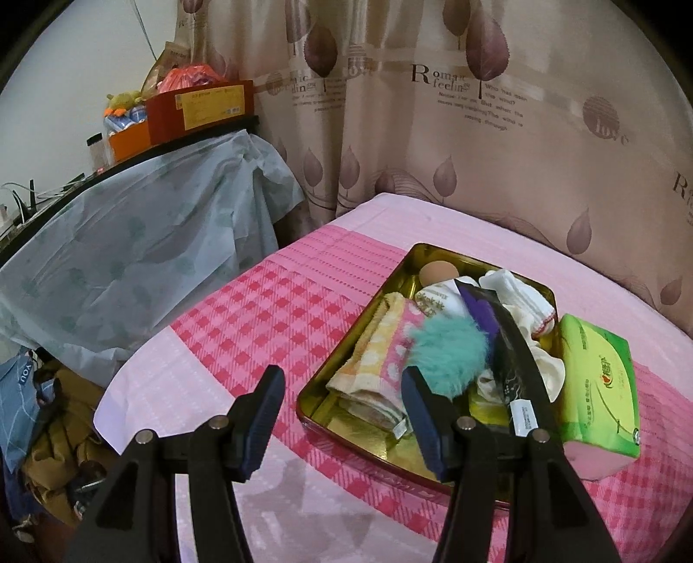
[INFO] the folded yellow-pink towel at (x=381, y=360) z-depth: 17.9 cm.
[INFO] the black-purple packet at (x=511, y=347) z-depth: 15.0 cm.
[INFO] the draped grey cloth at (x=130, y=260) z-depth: 51.6 cm.
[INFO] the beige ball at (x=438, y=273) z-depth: 27.6 cm.
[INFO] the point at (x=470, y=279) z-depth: 25.4 cm.
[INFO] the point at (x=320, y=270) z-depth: 34.0 cm.
